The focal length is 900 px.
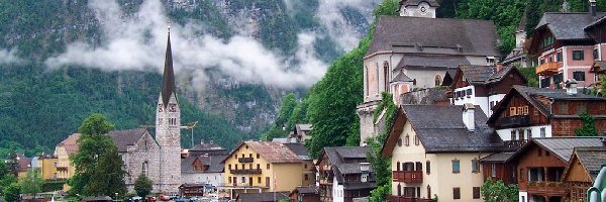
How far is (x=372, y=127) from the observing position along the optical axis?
7494 centimetres

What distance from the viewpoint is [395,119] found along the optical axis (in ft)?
171

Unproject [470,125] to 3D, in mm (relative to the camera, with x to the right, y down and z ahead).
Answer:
(9061, 1341, 49000)

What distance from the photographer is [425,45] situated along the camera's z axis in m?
76.4

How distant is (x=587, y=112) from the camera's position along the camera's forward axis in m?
44.3

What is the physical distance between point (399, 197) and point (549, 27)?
14799mm

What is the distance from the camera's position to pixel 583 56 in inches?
2157

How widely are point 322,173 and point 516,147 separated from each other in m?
27.1

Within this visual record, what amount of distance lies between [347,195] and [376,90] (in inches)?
604

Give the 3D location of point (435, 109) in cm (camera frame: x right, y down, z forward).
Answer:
(738, 48, 5025)

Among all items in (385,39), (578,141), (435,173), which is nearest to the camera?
(578,141)

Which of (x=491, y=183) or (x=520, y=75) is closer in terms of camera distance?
(x=491, y=183)

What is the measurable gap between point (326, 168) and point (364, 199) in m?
9.15

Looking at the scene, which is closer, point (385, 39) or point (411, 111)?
point (411, 111)

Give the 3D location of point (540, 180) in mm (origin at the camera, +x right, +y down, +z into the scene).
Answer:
(10895, 3632, 41406)

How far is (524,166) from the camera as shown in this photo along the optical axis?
42.3 m

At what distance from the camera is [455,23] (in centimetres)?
7962

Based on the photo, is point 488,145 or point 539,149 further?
point 488,145

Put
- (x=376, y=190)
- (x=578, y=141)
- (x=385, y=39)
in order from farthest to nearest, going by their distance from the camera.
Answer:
1. (x=385, y=39)
2. (x=376, y=190)
3. (x=578, y=141)

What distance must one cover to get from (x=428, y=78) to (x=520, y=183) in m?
32.9

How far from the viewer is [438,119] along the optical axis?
4953 cm

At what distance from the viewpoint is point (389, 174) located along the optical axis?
191 ft

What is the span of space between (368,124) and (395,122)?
23918 mm
